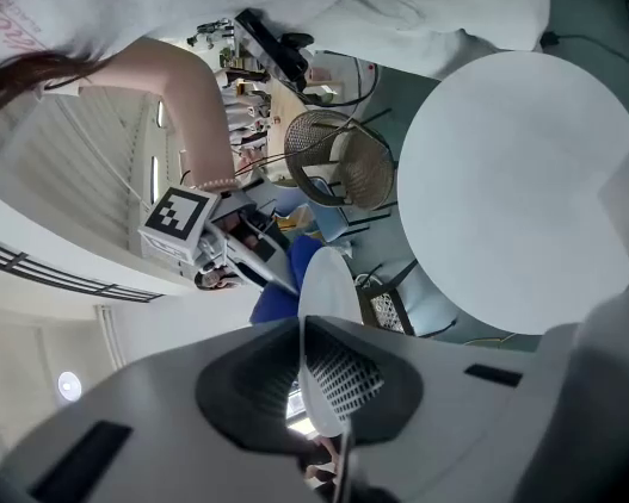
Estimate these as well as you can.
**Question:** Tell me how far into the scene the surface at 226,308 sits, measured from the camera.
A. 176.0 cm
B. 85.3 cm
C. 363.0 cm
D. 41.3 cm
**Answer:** C

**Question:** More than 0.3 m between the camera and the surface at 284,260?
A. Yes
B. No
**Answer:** B

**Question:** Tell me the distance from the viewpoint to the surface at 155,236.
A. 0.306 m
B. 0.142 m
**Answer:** B

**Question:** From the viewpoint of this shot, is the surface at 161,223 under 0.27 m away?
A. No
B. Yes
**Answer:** B

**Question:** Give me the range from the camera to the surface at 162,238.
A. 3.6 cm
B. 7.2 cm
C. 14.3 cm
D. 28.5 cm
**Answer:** C

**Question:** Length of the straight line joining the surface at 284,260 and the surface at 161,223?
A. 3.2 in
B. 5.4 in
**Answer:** B

